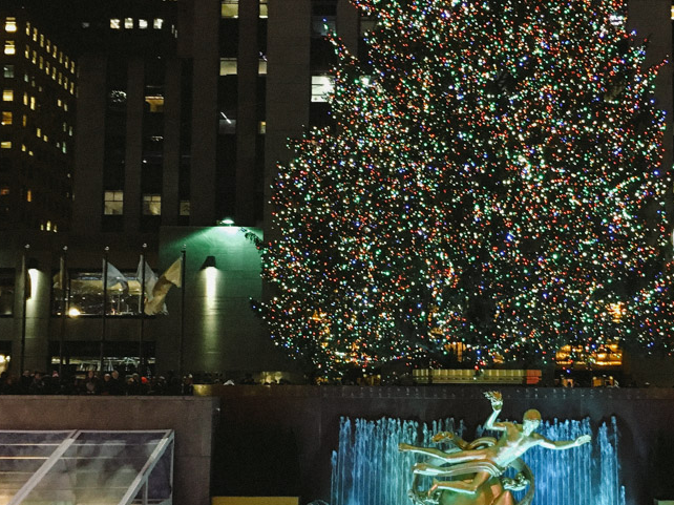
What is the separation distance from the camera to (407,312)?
28.5 m

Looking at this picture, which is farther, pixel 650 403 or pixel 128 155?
pixel 128 155

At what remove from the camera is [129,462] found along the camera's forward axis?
73.7ft

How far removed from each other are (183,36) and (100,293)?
2364cm

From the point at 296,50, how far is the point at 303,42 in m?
0.47

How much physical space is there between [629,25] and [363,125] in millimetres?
16371

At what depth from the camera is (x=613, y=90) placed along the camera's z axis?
1156 inches

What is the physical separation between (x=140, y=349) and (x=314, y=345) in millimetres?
16119

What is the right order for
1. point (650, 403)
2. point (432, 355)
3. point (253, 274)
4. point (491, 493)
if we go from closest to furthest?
1. point (491, 493)
2. point (650, 403)
3. point (432, 355)
4. point (253, 274)

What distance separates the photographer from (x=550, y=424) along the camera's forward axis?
2415cm

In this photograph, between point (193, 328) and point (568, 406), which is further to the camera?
point (193, 328)

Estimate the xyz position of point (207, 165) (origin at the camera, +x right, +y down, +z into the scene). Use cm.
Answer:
(-552, -372, 4395)

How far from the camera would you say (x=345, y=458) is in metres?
24.7

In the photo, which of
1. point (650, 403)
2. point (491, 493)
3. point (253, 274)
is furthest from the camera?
point (253, 274)

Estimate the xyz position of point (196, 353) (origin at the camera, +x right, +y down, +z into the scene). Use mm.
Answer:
(-5759, 4187, 41995)

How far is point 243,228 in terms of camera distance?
42187 mm

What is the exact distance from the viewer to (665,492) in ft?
73.3

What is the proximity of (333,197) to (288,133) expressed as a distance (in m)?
11.5

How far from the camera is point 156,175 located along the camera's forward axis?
4691 cm

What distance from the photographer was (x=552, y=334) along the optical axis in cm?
2751

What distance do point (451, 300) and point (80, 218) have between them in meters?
24.3

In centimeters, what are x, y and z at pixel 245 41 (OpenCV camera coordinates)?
(-391, -910, 4424)

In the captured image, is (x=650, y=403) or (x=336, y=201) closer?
(x=650, y=403)
